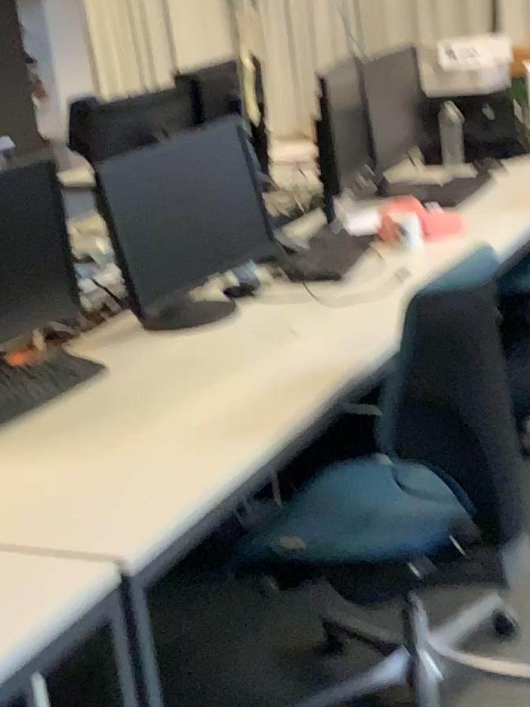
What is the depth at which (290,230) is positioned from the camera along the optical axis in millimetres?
3637

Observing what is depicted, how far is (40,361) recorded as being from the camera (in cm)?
291

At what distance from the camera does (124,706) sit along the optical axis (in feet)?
6.41

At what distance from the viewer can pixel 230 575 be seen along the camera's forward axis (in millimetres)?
2685

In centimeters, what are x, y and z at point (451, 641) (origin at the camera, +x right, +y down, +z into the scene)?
(41, 62, 281)

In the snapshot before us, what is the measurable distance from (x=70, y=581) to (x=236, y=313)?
137 centimetres

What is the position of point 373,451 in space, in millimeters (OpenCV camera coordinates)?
(236, 210, 2773)

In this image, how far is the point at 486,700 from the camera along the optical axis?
2701mm

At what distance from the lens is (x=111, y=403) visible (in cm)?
260

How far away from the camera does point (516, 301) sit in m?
3.29

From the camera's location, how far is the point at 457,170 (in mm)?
4382

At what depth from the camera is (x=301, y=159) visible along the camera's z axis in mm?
3809

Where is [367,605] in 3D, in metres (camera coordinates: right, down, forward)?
(0.22, 0.55, 2.81)
